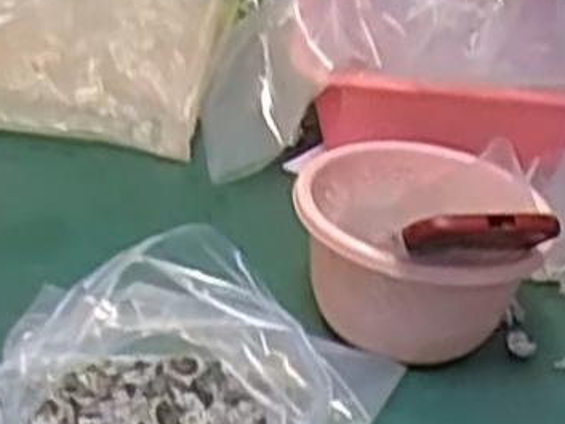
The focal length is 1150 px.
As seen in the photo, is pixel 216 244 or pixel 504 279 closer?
pixel 216 244

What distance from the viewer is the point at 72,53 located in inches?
35.11

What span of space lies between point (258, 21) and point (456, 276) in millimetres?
367

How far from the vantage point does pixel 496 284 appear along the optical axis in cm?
63.4

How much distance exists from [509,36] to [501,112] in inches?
3.72

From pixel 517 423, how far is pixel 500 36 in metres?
0.333

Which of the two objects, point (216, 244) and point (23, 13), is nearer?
point (216, 244)

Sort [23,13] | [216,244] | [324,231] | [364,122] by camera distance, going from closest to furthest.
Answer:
[216,244] → [324,231] → [364,122] → [23,13]

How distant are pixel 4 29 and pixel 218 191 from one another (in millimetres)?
224

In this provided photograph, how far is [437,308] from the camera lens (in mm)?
637

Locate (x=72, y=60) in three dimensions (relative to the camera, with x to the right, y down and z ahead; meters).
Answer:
(-0.163, -0.118, 0.889)

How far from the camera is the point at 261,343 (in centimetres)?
63.0

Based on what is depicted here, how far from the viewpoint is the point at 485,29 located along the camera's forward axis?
0.853 metres

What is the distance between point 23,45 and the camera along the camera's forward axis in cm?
89.0

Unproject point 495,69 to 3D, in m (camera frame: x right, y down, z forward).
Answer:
(0.154, -0.103, 0.844)

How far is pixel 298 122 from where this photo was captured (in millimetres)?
841

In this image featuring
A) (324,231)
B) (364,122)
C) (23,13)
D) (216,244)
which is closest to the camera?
(216,244)

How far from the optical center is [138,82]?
847mm

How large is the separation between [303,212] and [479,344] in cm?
13.5

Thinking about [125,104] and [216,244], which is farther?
[125,104]

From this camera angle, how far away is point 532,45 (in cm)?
88.2

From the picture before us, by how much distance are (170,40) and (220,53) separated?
0.142 ft

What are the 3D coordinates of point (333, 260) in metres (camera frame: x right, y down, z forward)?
(0.028, 0.027, 0.640)
